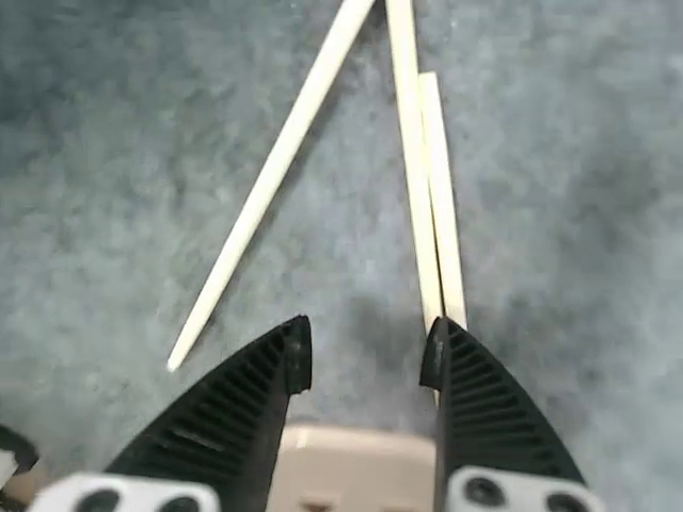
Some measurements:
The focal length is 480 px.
Given point (517, 440) and point (278, 116), the farther one from the lens is point (278, 116).
The distance from point (278, 116) to point (44, 428) is 0.162 metres.
In terms of distance to the camera, between point (44, 428) and point (267, 298) the larger belongs to point (44, 428).
From the viewpoint of this photo, point (84, 137) is 0.139 metres away.
